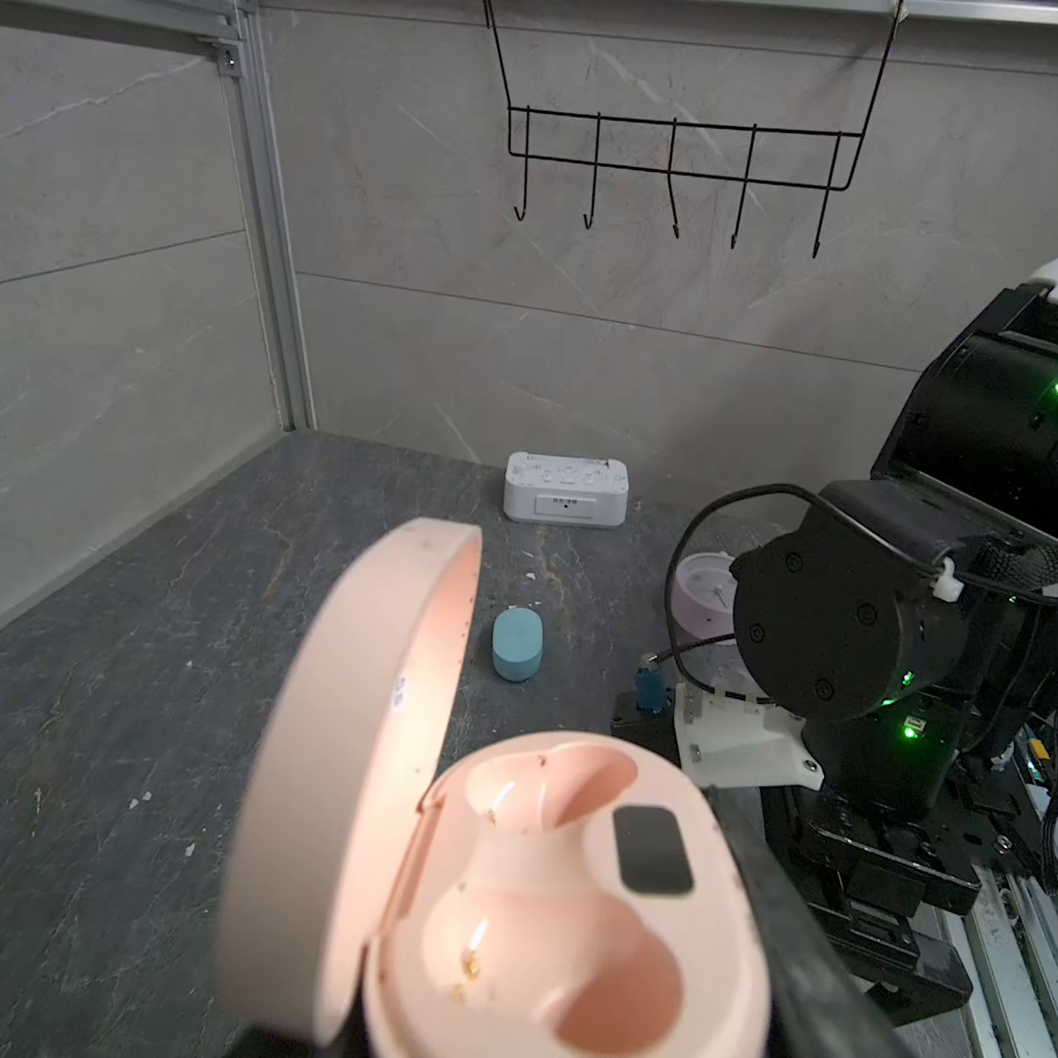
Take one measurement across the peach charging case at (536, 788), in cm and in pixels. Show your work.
Actual span: about 5.4 cm
Opposite edges: (247, 788), (696, 788)
Apparent span = 696 - 247 = 449 px
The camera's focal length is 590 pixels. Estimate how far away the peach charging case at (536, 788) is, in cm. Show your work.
Depth = focal length * actual span / apparent span = 590 * 5.4 / 449 = 7.1 cm
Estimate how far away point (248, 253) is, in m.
0.723
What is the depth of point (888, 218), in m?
0.600
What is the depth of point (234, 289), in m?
0.712
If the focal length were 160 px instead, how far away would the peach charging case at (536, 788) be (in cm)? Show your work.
Depth = focal length * actual span / apparent span = 160 * 5.4 / 449 = 1.9 cm
